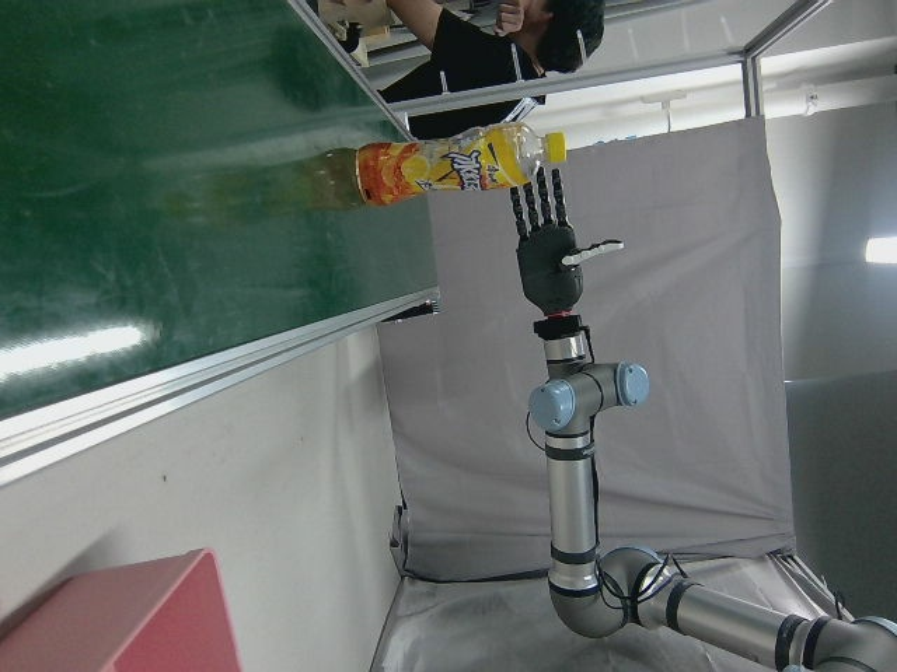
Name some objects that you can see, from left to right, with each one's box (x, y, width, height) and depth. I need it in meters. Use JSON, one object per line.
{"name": "red box", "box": [0, 550, 241, 122], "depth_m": 0.496}
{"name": "yellow drink bottle", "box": [356, 122, 210, 84], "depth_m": 0.653}

